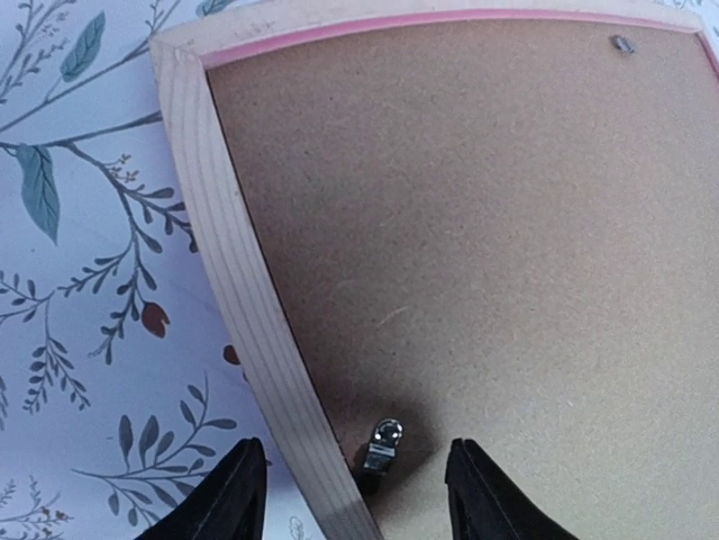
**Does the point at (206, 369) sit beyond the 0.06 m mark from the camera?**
yep

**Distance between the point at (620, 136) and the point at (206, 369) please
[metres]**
0.184

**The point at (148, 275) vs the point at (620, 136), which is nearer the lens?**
point at (148, 275)

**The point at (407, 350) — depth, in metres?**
0.110

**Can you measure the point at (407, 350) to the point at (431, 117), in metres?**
0.074

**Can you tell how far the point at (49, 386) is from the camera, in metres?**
0.091

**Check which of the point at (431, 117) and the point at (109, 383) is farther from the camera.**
point at (431, 117)

